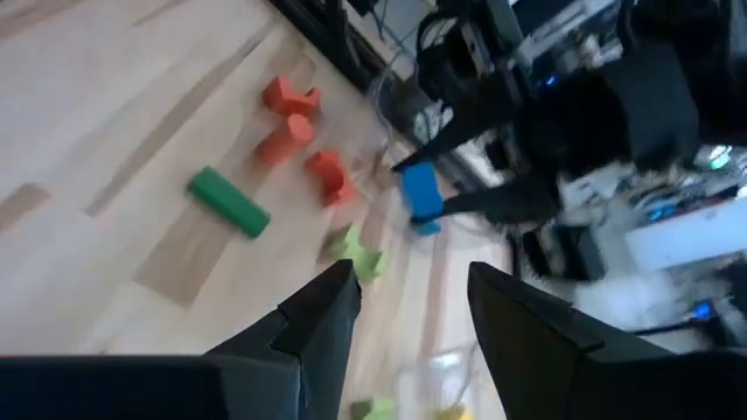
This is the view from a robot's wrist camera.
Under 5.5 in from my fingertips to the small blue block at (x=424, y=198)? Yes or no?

yes

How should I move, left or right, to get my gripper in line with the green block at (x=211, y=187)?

left

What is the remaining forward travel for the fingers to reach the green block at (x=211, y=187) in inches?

8.5 in

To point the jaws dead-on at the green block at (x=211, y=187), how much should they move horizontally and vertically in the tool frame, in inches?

6.2 in to the left / 1.5 in down

